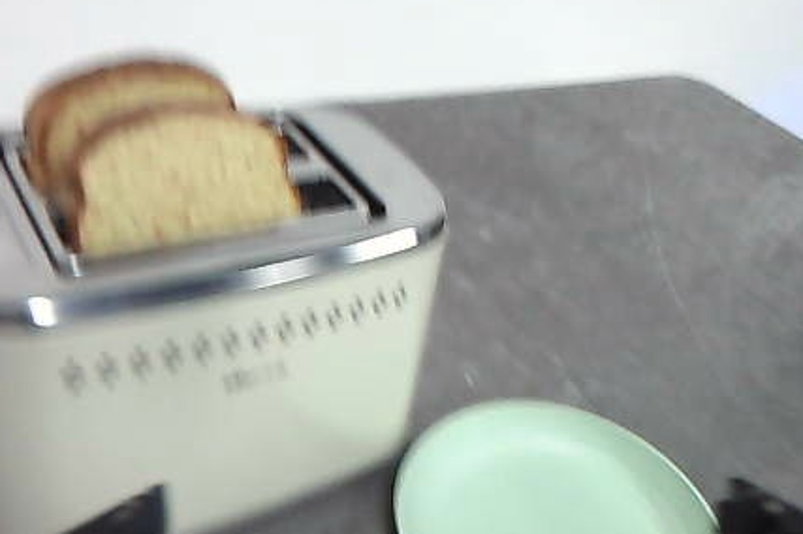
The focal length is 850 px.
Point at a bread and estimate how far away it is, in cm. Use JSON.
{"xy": [173, 175], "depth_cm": 38.4}
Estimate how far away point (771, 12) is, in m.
1.290
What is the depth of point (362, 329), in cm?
43.5
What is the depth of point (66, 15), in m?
0.749
